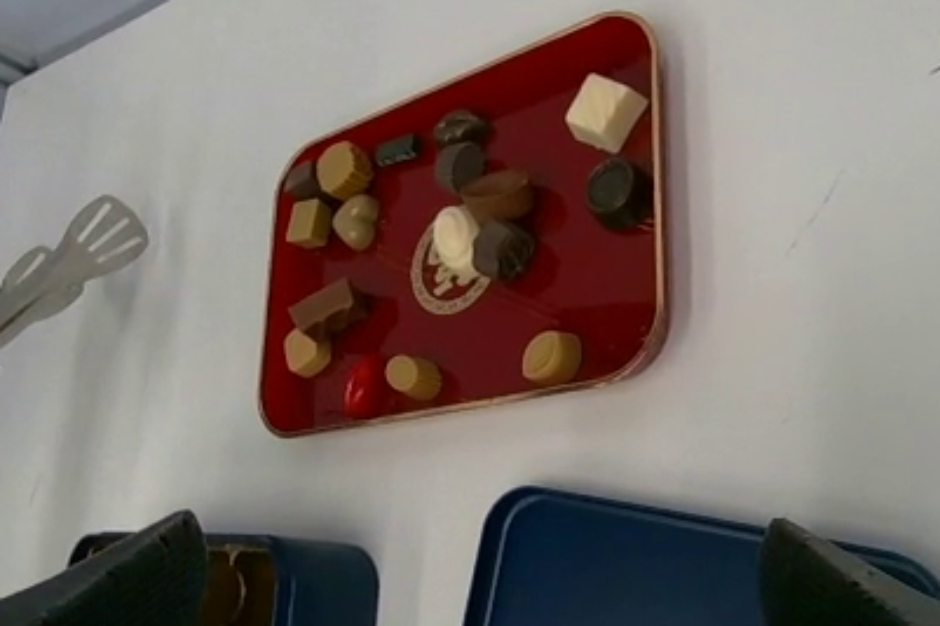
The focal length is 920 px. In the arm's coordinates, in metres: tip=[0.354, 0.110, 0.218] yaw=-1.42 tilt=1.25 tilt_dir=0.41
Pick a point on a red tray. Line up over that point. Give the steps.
Red tray: at (575, 277)
Where the gripper would land: (861, 623)
Offset right in the image ≈ -0.103 m
Offset up in the image ≈ 0.151 m
Image right, in the arm's axes = (cos(yaw), sin(yaw)) = (cos(-1.42), sin(-1.42)) = (0.150, -0.989)
Image up, in the arm's axes = (-sin(yaw), cos(yaw)) = (0.989, 0.150)
Move = offset right * image right + offset up * image up = -0.103 * (0.150, -0.989) + 0.151 * (0.989, 0.150) = (0.134, 0.125) m
Goal = tip + move = (0.354, 0.110) + (0.134, 0.125) = (0.488, 0.235) m
Distance to move = sqrt(0.134^2 + 0.125^2) = 0.183 m
Lined up before moving (within 0.02 m)? 0.183 >= 0.02, so no
